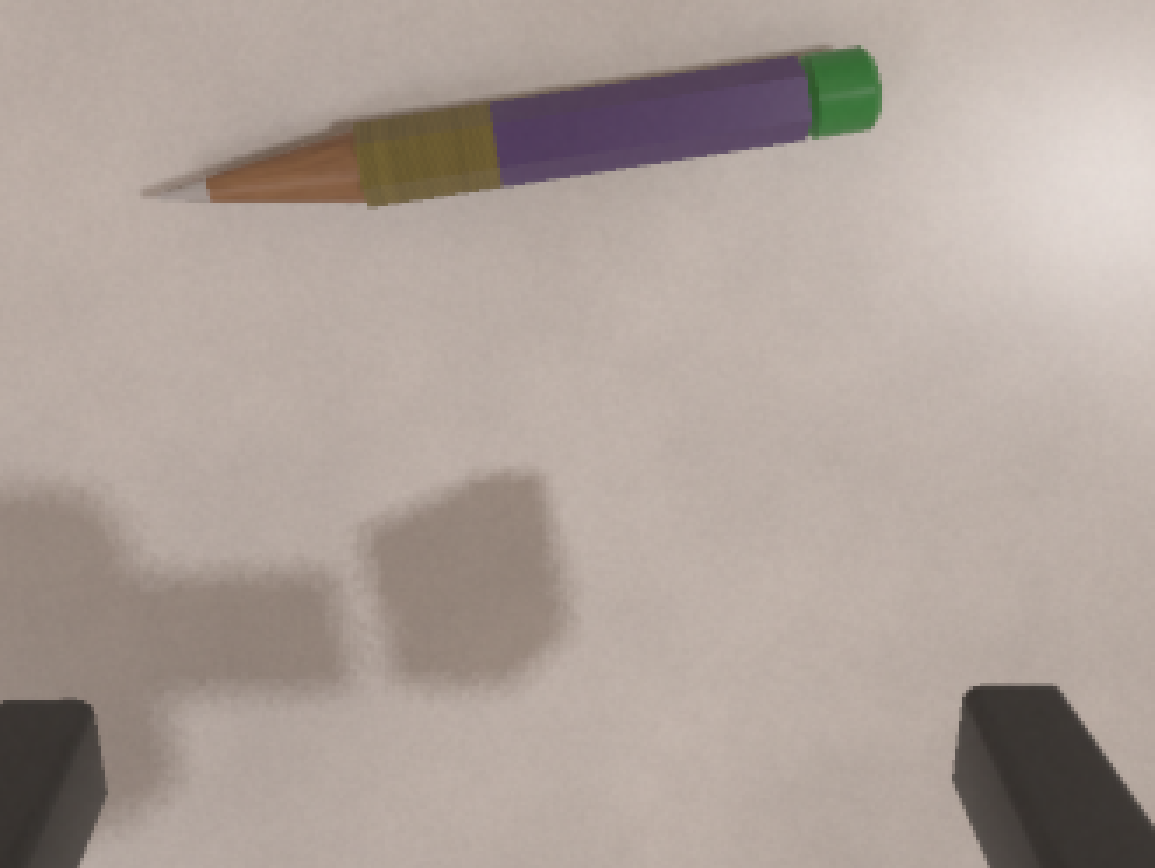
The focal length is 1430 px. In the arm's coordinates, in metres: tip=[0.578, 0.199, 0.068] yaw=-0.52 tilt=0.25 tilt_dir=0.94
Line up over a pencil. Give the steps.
Pencil: at (565, 134)
Spot straight below the gripper: (511, 513)
Offset right in the picture ~ 0.007 m
Offset up in the picture ~ 0.048 m
Picture right, in the arm's axes = (cos(yaw), sin(yaw)) = (cos(-0.52), sin(-0.52)) = (0.868, -0.497)
Picture up, in the arm's axes = (-sin(yaw), cos(yaw)) = (0.497, 0.868)
Move = offset right * picture right + offset up * picture up = 0.007 * (0.868, -0.497) + 0.048 * (0.497, 0.868) = (0.030, 0.038) m
Target = tip + move = (0.578, 0.199) + (0.030, 0.038) = (0.608, 0.237) m
Length of the move = sqrt(0.030**2 + 0.038**2) = 0.048 m
Lined up before moving (within 0.02 m)? 0.048 >= 0.02, so no
